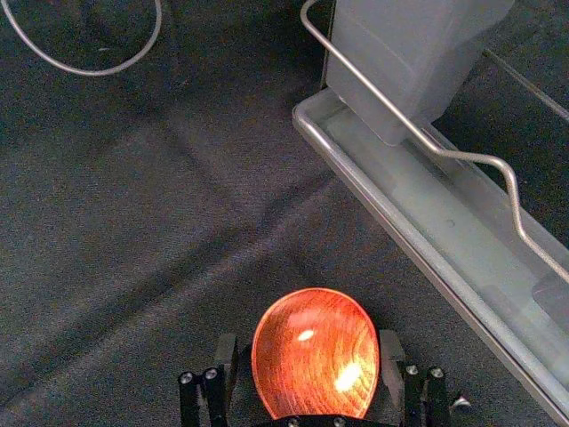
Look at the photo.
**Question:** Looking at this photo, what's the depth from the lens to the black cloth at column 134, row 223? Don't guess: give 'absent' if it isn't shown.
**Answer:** 0.235 metres

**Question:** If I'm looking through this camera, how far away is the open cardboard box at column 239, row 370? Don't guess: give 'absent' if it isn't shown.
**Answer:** absent

